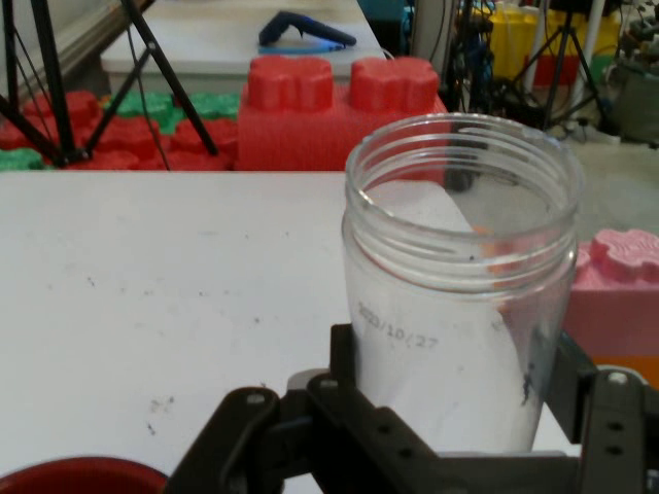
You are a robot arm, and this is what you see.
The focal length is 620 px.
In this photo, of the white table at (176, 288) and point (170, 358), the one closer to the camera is point (170, 358).
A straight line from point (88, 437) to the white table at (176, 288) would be 184 mm long.
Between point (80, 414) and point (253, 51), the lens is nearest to point (80, 414).
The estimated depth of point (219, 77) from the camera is 1301 mm.
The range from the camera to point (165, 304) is 573 mm.
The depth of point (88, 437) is 438 mm.
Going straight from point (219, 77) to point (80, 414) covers 971 mm.
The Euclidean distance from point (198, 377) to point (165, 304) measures 106 mm.
